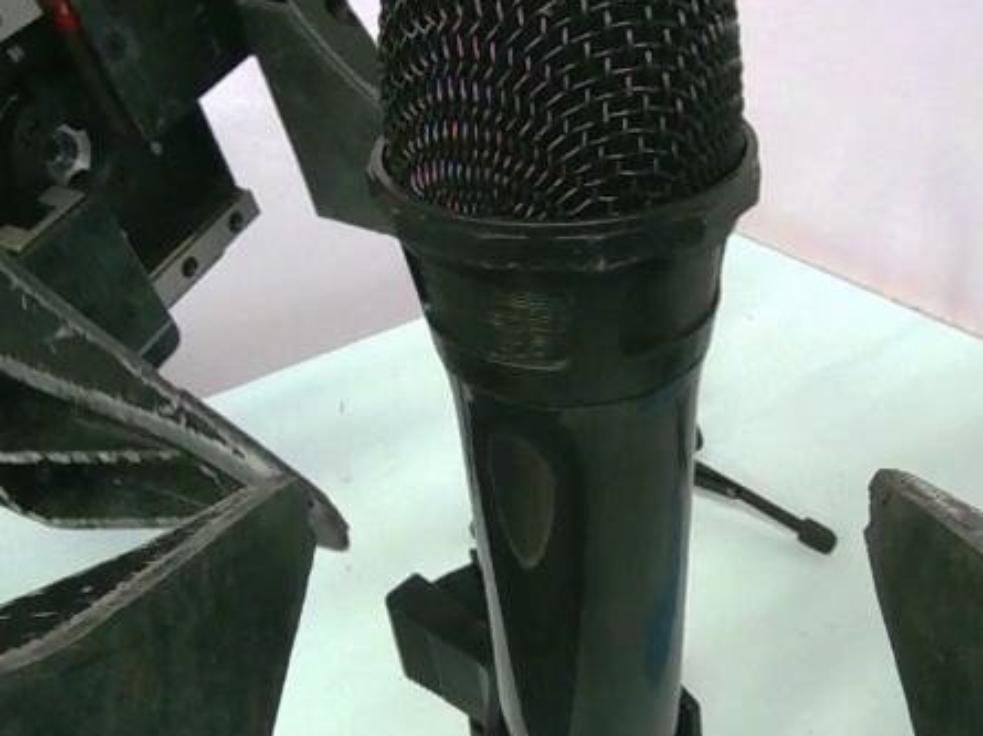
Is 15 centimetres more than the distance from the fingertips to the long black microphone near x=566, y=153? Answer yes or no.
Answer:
Yes.
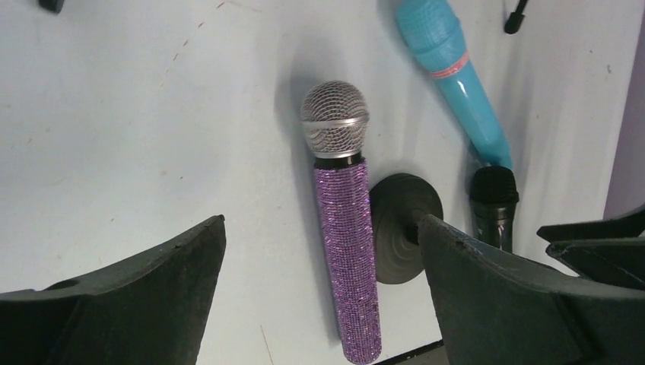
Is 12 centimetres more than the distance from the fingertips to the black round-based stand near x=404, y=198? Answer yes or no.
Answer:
No.
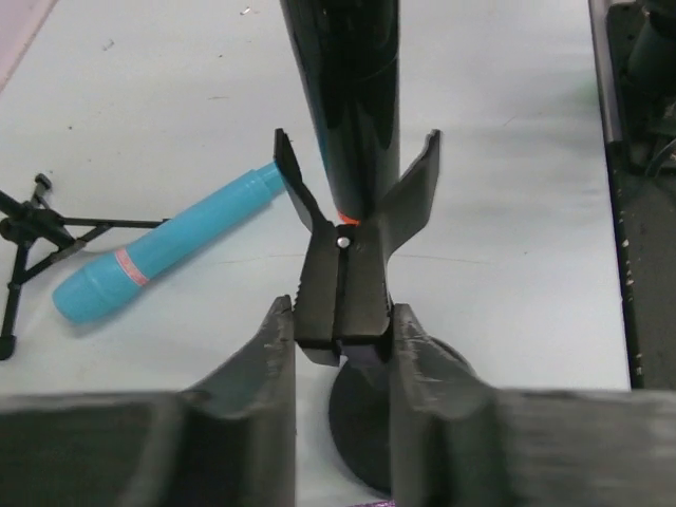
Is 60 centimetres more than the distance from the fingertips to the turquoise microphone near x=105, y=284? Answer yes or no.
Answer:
Yes.
